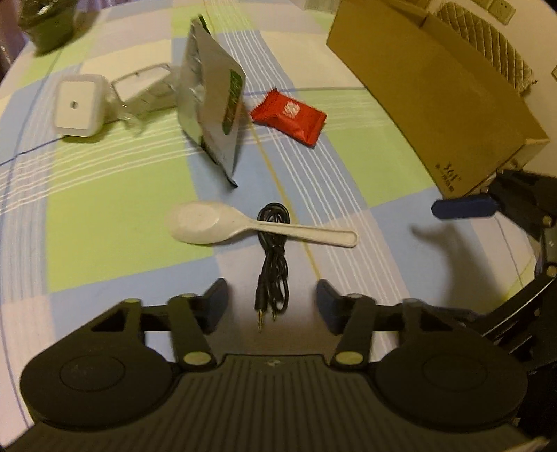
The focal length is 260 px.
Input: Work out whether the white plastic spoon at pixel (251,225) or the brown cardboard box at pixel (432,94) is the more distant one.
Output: That would be the brown cardboard box.
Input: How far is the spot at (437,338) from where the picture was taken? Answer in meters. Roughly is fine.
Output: Roughly 0.06 metres from the viewpoint.
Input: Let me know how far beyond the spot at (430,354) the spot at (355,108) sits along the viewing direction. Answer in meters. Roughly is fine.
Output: About 0.24 metres further away.
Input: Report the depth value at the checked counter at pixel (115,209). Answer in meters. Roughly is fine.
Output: Roughly 0.19 metres.
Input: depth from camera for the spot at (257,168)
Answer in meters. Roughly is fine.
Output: It's 0.23 metres away.
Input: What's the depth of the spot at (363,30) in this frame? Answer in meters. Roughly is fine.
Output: Its depth is about 0.28 metres.
